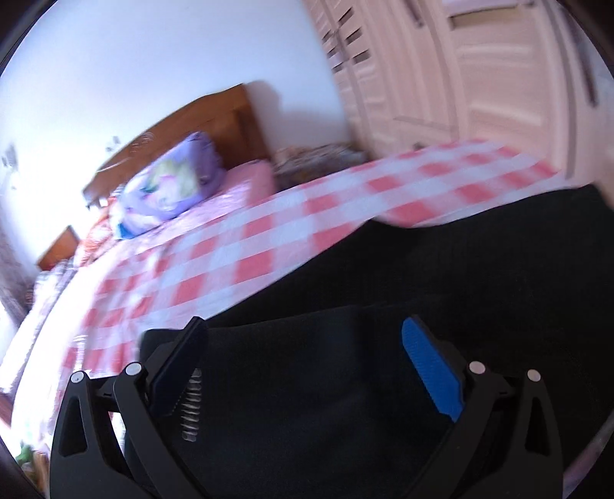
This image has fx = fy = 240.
What is the distance between the camera and the checked sheet at (238, 261)? Answer in a sentence.
Answer: It's 13.3 inches away.
the depth at the purple pillow at (169, 188)? Tell me briefly.
Answer: Looks like 39.2 inches.
What is the depth value of the spot at pixel (444, 200)? Answer in a sentence.
Answer: The depth is 11.7 inches.
Does the pants at (441, 276) appear closer to the camera than the spot at pixel (122, 278) in this picture?
Answer: Yep.
Range to the spot at pixel (139, 153)? Tell me briefly.
Answer: 53.6 inches, roughly.
